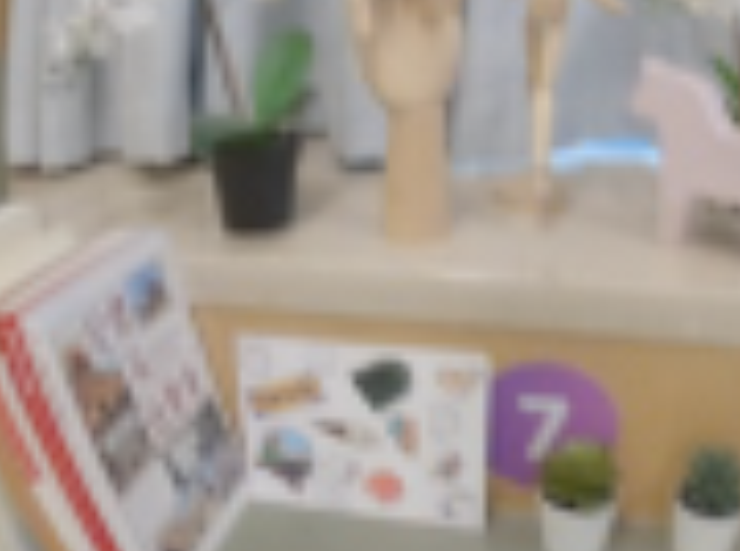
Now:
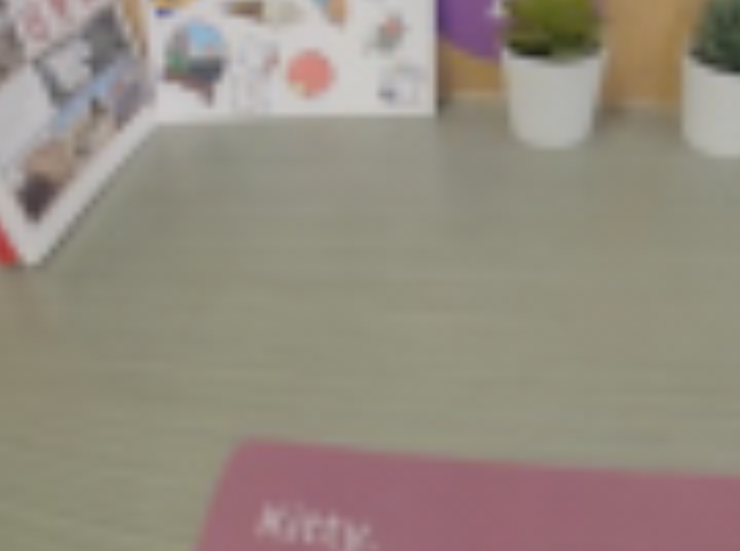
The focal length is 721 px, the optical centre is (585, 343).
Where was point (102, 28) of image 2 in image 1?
[207, 418]
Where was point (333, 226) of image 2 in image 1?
out of view
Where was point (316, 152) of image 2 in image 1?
out of view
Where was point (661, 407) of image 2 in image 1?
out of view
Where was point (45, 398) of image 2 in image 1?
out of view
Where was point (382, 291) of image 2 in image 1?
out of view
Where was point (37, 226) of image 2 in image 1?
out of view
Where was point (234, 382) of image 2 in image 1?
out of view
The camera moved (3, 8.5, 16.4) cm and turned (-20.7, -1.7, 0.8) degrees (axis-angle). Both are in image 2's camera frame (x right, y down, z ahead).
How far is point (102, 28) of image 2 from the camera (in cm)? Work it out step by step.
In image 1: (207, 418)
Lens distortion: too large to triangulate
Depth by eye ~ 36.8 cm
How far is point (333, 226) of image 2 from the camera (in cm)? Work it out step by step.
In image 1: out of view, so can't triangulate
Depth by eye ~ 36.0 cm
